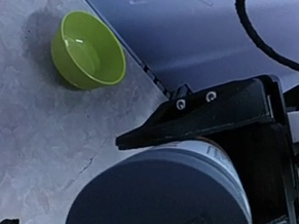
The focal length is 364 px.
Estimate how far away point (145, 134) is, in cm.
15.6
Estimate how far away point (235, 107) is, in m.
0.171
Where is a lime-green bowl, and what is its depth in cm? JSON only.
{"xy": [88, 48], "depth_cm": 51.4}
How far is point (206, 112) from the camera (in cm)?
16.7
